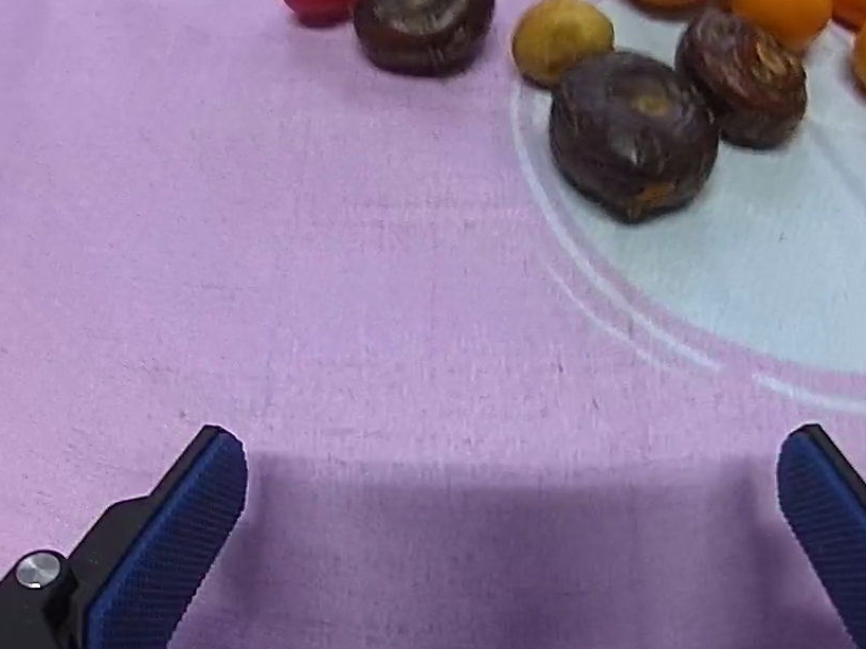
How wide is the dark brown fruit near [634, 136], for grasping purposes?
4.3 centimetres.
distance from camera to the dark brown fruit near [634, 136]?
14.7 centimetres.
